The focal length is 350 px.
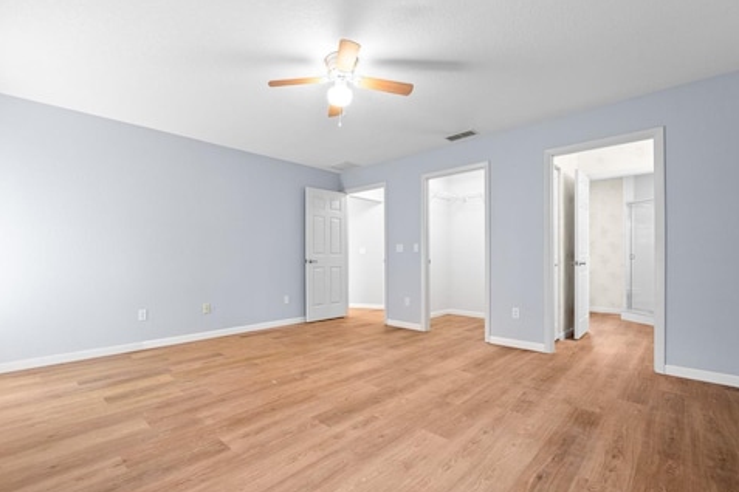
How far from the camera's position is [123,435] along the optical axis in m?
1.85

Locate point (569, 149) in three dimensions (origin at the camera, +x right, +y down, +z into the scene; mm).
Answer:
(2036, -1003, 4146)

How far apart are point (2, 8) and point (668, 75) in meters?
4.84

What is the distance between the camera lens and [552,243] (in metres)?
4.22

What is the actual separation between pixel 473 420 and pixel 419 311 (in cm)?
292

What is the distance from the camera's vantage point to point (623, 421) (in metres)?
2.45

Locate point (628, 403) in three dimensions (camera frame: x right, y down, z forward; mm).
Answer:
(1796, 1136, 2779)

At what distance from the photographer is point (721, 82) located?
3430 millimetres

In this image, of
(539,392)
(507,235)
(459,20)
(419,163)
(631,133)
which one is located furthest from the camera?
(419,163)

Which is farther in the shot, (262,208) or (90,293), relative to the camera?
(262,208)

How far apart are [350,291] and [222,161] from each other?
412 centimetres

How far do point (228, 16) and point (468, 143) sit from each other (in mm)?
3377

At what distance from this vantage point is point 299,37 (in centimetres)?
242

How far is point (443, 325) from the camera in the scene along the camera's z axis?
18.6 feet

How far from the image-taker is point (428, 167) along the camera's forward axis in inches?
205

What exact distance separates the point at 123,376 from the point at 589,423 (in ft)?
11.6

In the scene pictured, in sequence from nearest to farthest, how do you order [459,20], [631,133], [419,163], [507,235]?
[459,20] < [631,133] < [507,235] < [419,163]

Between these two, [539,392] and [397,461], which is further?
[539,392]

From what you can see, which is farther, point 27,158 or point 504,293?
point 504,293

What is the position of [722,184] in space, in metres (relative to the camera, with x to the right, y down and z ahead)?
(2.82, -0.48, 3.39)

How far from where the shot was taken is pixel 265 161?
5.15m

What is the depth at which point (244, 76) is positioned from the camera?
2.87 metres

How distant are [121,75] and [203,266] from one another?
92.3 inches
